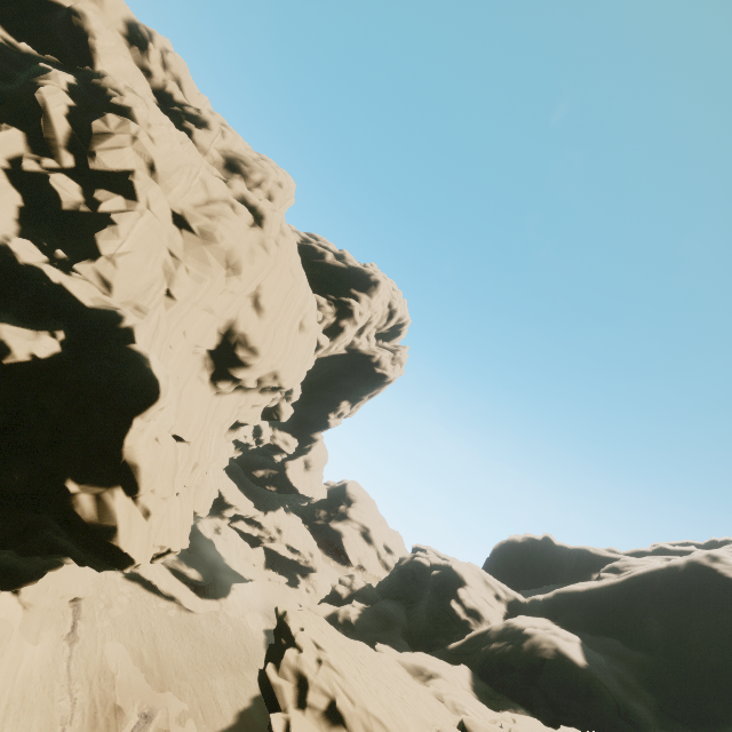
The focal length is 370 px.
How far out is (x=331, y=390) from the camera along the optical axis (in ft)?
184

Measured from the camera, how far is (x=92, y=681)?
2648 centimetres

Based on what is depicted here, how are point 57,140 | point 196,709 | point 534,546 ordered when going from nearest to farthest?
point 57,140
point 196,709
point 534,546

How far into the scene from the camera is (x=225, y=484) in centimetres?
4494

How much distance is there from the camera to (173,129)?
2584 centimetres

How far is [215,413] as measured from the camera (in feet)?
74.4

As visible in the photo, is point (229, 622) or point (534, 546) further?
point (534, 546)

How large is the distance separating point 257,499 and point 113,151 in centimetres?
5273

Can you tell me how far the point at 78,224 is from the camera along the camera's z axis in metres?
15.3

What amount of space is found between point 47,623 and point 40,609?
1.26 m

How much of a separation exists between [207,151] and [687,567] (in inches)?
2447

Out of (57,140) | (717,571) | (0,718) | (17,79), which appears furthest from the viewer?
(717,571)

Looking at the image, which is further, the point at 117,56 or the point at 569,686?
the point at 569,686

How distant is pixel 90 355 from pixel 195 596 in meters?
38.0

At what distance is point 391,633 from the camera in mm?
42219

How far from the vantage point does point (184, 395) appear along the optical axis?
65.4 feet

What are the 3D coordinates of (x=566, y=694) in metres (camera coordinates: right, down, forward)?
(16.24, 26.60, 29.61)

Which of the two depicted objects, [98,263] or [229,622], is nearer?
[98,263]

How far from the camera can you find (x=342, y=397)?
5878 centimetres

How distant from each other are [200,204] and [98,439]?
1667cm

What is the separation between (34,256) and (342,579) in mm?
54506

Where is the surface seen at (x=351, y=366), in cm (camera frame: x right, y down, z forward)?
(-211, 8, 5397)

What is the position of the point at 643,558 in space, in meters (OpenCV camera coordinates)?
(37.61, 26.13, 49.62)
